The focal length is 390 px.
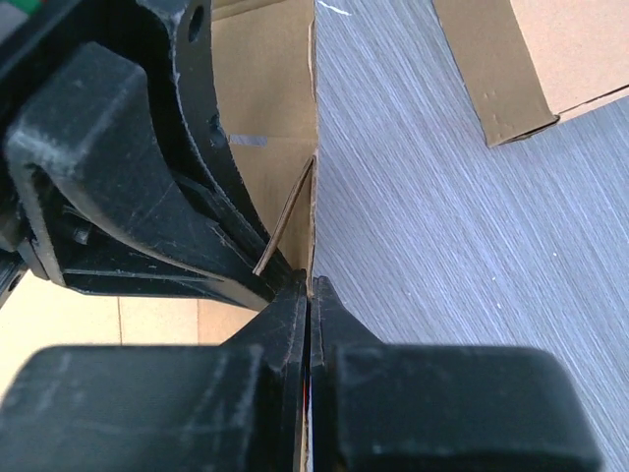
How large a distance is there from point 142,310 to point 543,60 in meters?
0.30

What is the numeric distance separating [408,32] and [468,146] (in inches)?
3.79

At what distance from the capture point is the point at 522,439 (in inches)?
1.18

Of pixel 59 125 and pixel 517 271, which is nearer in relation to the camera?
pixel 59 125

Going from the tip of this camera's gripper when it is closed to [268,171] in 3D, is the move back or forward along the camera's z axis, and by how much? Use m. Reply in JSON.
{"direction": "forward", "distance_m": 0.024}

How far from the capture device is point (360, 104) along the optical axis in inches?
11.02

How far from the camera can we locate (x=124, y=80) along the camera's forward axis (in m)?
0.06

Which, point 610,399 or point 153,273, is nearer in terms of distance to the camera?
point 153,273

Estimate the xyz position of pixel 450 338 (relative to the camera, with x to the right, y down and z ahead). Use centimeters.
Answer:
(10.2, 7.8, 28.9)

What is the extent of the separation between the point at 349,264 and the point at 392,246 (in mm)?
35

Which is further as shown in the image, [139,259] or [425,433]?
[139,259]

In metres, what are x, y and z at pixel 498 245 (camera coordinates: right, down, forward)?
(0.142, 0.008, 0.297)

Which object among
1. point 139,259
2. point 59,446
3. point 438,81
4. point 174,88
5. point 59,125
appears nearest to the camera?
point 59,446

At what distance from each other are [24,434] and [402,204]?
0.27 metres

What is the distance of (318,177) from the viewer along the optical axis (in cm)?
27.4

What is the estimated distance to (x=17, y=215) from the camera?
0.257ft

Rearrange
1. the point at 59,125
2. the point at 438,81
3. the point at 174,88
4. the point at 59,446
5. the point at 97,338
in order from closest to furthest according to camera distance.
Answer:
1. the point at 59,446
2. the point at 59,125
3. the point at 174,88
4. the point at 97,338
5. the point at 438,81

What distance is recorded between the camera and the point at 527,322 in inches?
11.81

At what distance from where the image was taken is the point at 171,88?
0.08m

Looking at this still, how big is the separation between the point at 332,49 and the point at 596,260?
0.27 meters

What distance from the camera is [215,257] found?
11.7cm

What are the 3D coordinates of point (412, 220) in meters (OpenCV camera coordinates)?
(0.071, -0.011, 0.285)

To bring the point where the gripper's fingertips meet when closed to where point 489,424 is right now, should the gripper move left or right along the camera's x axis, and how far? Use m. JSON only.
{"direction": "right", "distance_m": 0.017}

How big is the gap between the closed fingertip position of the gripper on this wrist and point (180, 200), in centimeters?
6.5

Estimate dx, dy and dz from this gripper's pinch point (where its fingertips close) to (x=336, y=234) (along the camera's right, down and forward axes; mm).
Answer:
(18, -19, 127)

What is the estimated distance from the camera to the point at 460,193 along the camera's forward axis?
0.959 ft

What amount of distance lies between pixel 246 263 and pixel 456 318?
211mm
